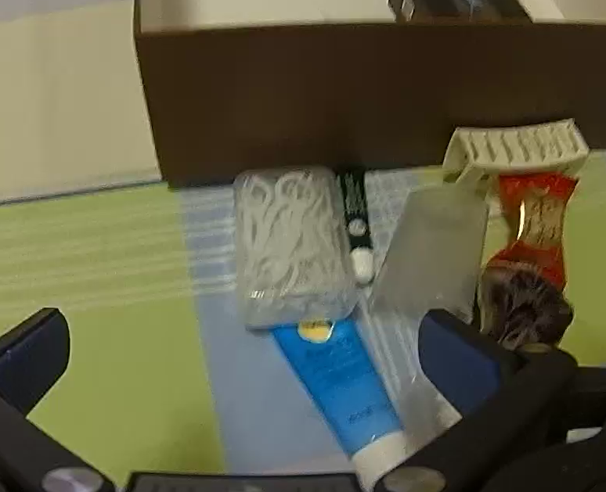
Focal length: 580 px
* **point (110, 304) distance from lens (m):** 0.298
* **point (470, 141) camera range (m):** 0.314
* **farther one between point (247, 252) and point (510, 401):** point (247, 252)
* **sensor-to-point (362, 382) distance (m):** 0.269
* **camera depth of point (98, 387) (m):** 0.276
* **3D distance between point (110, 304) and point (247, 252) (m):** 0.080
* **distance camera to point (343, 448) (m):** 0.256
